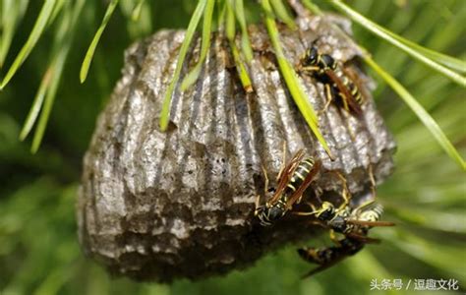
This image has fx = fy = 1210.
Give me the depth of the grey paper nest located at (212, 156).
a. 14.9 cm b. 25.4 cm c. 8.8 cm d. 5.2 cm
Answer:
b
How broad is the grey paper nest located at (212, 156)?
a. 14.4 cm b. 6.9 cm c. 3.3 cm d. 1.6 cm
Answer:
b
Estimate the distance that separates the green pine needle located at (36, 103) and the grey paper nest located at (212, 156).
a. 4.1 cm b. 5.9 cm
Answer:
a
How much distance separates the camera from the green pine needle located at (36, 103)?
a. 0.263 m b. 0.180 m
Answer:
a
